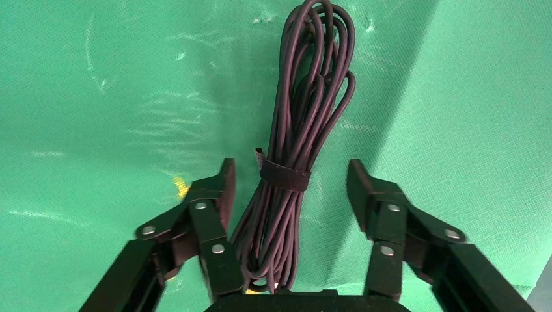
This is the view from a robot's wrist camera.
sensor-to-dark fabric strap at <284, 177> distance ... 0.15 m
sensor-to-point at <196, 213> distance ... 0.11 m
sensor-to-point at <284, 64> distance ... 0.15 m
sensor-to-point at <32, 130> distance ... 0.17 m
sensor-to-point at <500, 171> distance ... 0.19 m
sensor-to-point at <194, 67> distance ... 0.16 m
